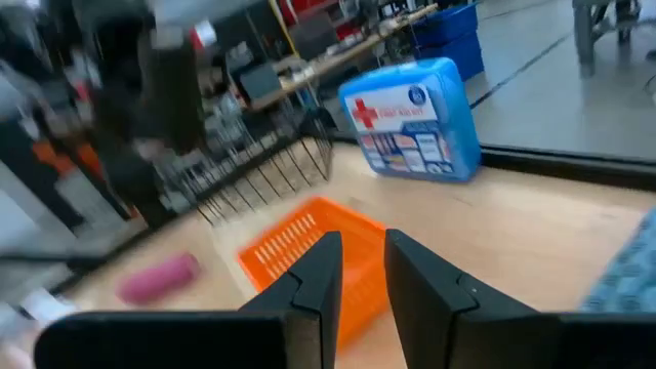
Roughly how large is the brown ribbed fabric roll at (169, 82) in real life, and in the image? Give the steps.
Physical size ≈ 10.3 cm
Opposite edges: (162, 29), (179, 152)
Size in the image = √((179 − 162)² + (152 − 29)²) = 124 px
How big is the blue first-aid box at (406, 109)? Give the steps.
Physical size ≈ 13.7 cm
Opposite edges: (395, 66), (424, 179)
Size in the image = √((424 − 395)² + (179 − 66)²) = 117 px
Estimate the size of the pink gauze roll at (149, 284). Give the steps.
Physical size ≈ 11.3 cm
Opposite edges: (120, 297), (198, 264)
Size in the image = √((198 − 120)² + (297 − 264)²) = 85 px
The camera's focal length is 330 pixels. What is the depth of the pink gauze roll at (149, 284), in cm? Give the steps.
Depth = focal length × physical size ÷ size in the image = 330 × 11.3 ÷ 85 = 43.9 cm
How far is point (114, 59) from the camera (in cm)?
30.4
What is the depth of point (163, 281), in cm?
44.9
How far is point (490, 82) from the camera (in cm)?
281.8
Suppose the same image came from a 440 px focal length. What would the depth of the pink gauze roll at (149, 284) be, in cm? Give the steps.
Depth = focal length × physical size ÷ size in the image = 440 × 11.3 ÷ 85 = 58.5 cm
